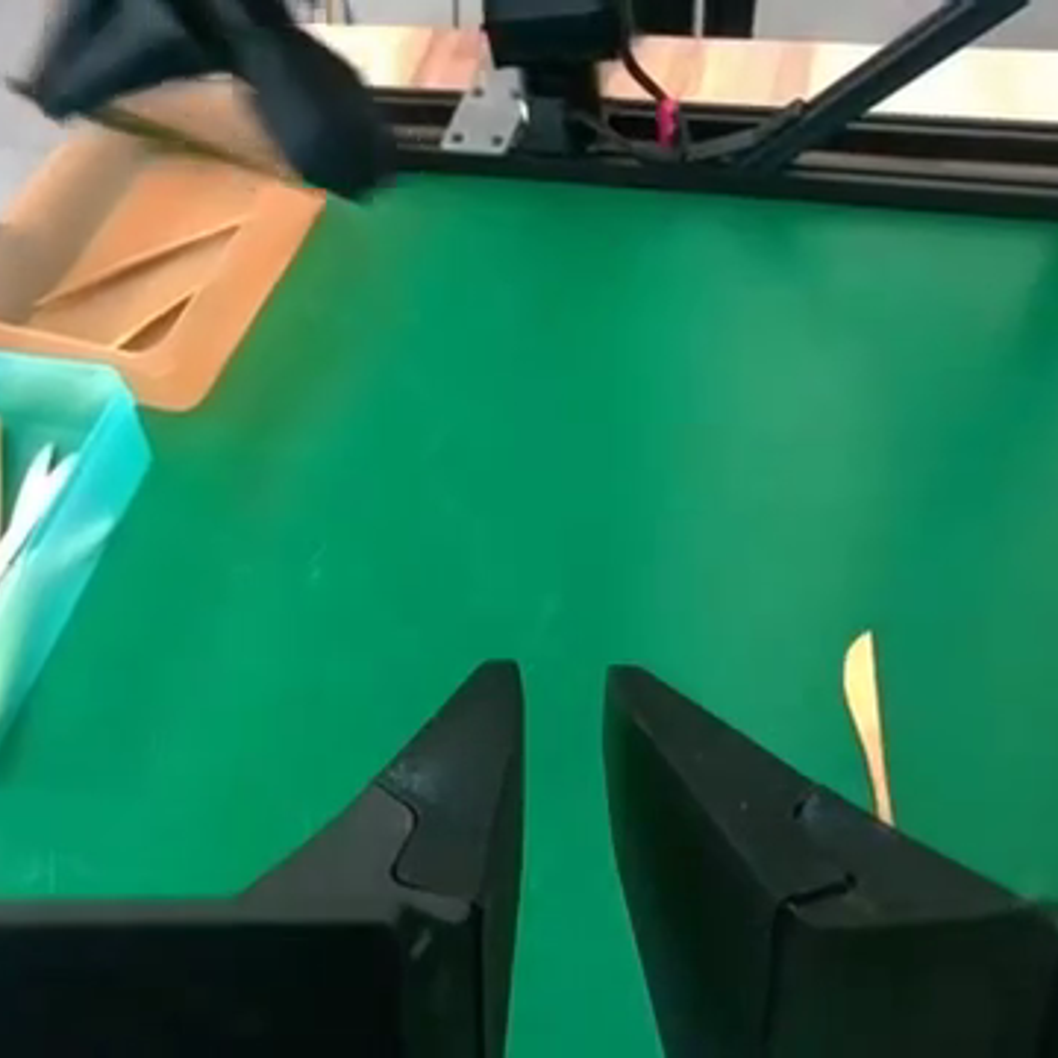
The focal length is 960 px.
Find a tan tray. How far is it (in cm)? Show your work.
Location: (130, 260)
Edges: (0, 217), (258, 308)
Span in the image = sqrt((258 - 0)^2 + (308 - 217)^2) = 274 px
True span: about 19.7 cm
Depth = focal length * true span / span in the image = 960 * 19.7 / 274 = 69.0 cm
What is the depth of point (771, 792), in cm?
7.3
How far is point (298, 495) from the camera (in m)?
0.571
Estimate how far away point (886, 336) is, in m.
0.569
